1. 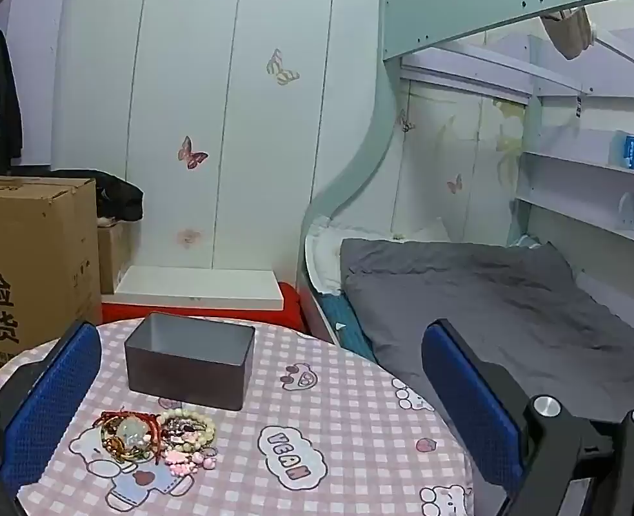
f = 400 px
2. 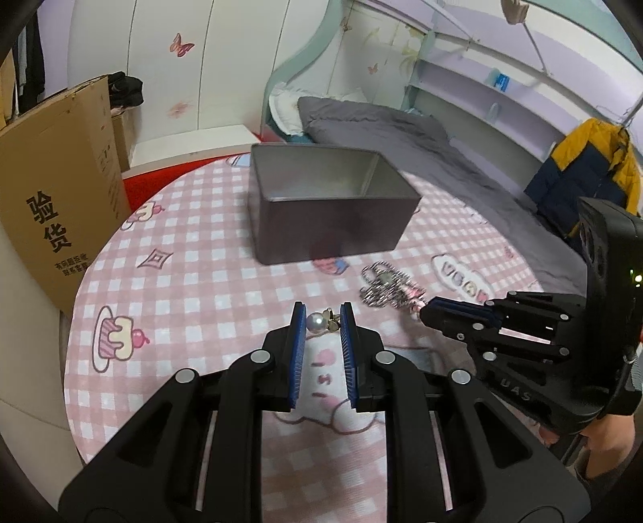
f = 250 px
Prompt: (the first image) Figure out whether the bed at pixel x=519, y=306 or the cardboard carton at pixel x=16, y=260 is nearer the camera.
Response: the cardboard carton

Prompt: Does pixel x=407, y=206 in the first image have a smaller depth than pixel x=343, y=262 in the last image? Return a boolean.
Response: false

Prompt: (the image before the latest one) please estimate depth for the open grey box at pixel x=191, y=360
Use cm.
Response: 41 cm

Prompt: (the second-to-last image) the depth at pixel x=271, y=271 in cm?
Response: 174 cm

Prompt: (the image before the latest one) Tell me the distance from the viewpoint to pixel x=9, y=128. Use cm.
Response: 111 cm

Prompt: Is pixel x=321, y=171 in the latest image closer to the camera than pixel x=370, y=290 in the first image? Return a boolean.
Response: true

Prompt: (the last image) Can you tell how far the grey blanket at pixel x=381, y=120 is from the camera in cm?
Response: 124 cm

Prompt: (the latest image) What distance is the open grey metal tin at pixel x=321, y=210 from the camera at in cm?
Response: 18 cm

